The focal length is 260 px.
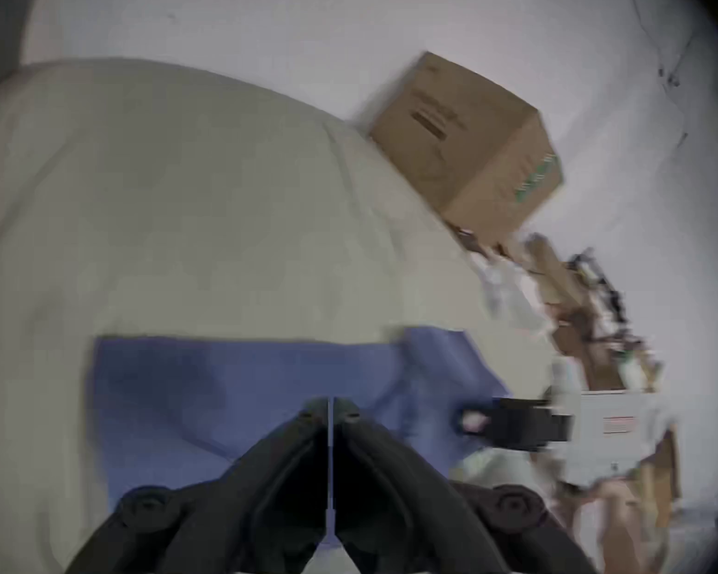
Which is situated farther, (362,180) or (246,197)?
(362,180)

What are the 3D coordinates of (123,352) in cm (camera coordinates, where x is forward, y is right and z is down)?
(12.8, -16.1, 4.5)

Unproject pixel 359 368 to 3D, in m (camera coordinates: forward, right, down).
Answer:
(0.222, 0.001, 0.071)

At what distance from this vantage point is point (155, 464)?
10.2 centimetres

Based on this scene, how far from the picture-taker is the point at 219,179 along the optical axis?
0.283 metres

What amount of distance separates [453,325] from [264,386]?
0.251 metres

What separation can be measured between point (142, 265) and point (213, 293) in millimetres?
72

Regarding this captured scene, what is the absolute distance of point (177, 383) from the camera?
14.0cm

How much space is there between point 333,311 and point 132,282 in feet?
0.594

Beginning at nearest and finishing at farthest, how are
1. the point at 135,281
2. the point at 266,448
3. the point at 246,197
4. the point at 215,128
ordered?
1. the point at 266,448
2. the point at 135,281
3. the point at 246,197
4. the point at 215,128

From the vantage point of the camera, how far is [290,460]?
64 millimetres

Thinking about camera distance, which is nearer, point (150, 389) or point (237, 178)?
point (150, 389)

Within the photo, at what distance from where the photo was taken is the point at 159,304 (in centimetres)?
16.3

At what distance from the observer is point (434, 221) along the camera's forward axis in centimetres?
52.0

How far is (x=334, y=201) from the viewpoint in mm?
369

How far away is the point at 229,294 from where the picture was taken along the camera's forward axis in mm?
201

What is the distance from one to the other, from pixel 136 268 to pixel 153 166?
17.4 centimetres

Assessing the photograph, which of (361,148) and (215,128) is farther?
(361,148)

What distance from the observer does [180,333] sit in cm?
16.0

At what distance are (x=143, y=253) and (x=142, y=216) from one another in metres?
0.053

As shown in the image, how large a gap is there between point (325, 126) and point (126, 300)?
632 millimetres

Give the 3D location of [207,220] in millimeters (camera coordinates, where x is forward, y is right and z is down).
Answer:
(236, -155, -71)

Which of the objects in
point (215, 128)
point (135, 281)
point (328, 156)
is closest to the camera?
point (135, 281)
